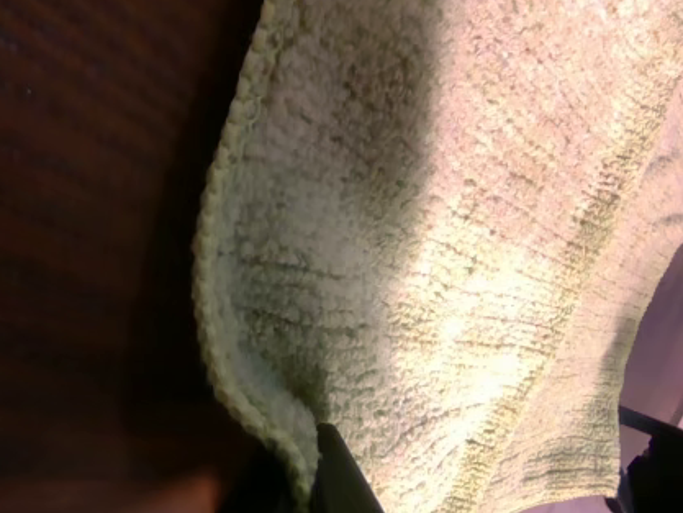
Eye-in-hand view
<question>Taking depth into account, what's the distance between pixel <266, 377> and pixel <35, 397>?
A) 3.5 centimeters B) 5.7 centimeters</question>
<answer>A) 3.5 centimeters</answer>
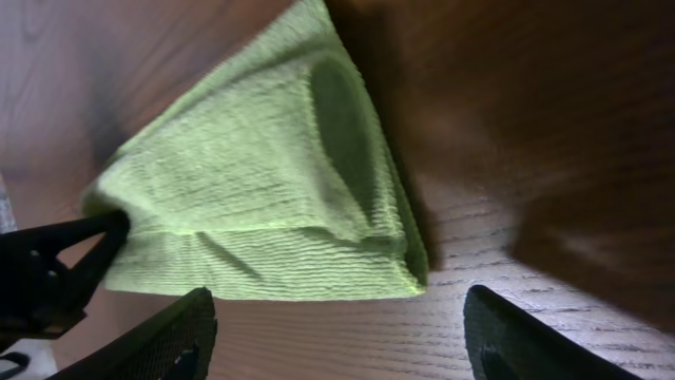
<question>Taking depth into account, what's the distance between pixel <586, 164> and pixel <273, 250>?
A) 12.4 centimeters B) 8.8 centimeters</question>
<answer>A) 12.4 centimeters</answer>
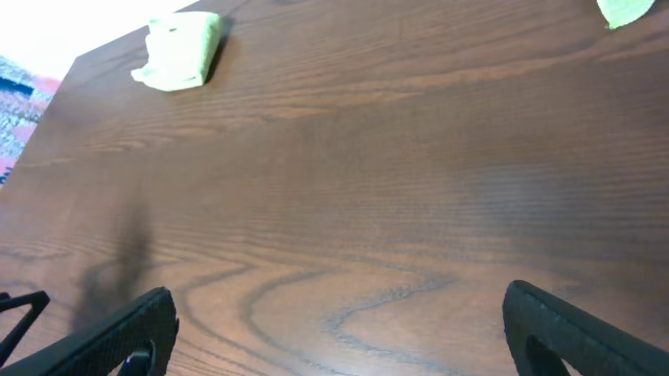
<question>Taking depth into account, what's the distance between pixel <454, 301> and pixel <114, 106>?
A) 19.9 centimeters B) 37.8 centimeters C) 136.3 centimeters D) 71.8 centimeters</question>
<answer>D) 71.8 centimeters</answer>
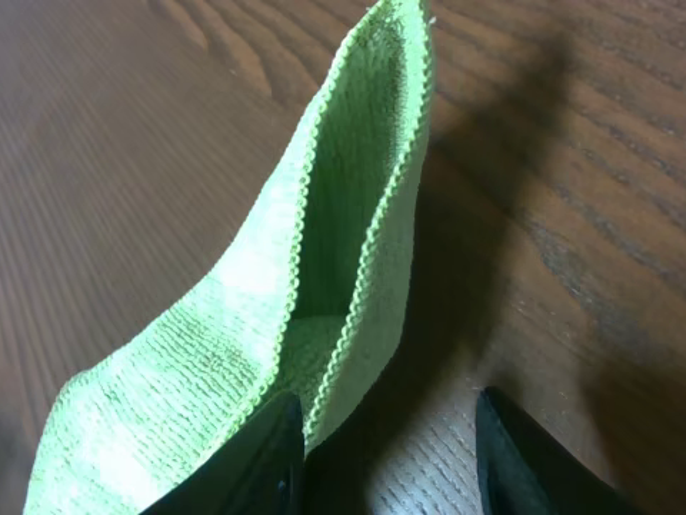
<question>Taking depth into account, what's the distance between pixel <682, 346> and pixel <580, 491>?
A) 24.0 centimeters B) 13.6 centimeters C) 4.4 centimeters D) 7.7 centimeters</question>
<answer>D) 7.7 centimeters</answer>
